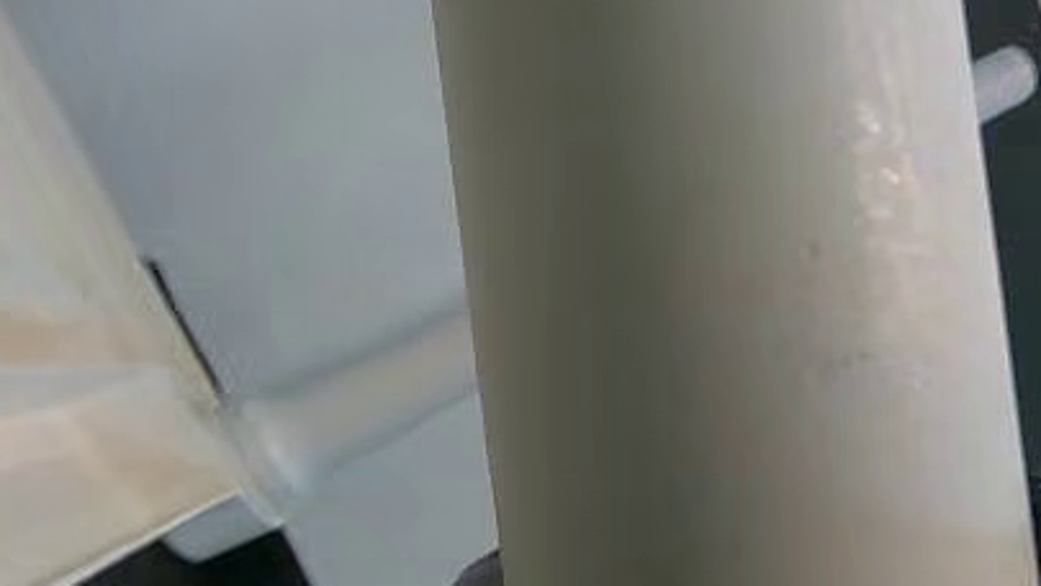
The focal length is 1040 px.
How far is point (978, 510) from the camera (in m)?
0.063
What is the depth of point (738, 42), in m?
0.057
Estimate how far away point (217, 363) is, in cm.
48.9
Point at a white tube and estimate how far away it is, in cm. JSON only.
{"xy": [710, 114], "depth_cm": 5.7}
